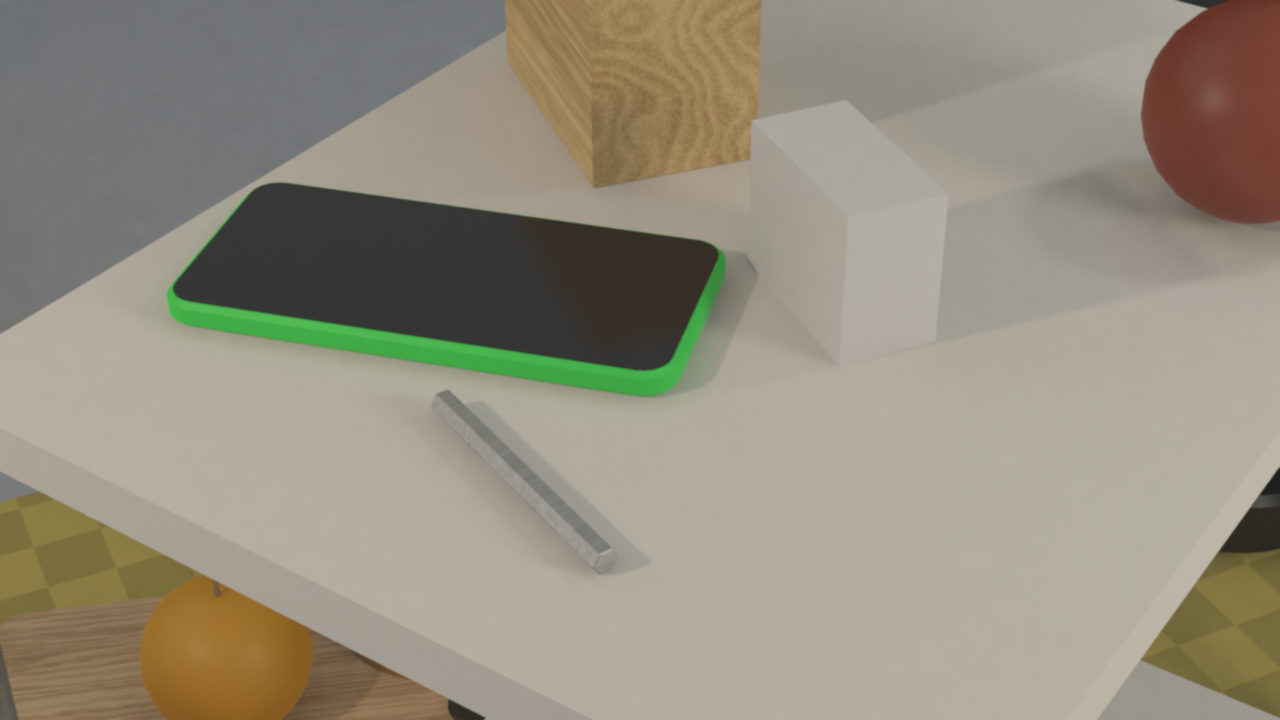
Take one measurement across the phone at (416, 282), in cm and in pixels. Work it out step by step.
True size: about 14.8 cm
Edge pixels: (198, 252), (704, 322)
Size in the image = sqrt((704 - 198)^2 + (322 - 252)^2) = 511 px
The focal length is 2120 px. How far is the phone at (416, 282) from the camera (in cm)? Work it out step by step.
Depth = focal length * true size / size in the image = 2120 * 14.8 / 511 = 61.4 cm
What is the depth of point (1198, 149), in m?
0.601
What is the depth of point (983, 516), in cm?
52.0
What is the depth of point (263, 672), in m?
0.872
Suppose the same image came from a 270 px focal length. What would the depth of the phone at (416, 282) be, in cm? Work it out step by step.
Depth = focal length * true size / size in the image = 270 * 14.8 / 511 = 7.8 cm
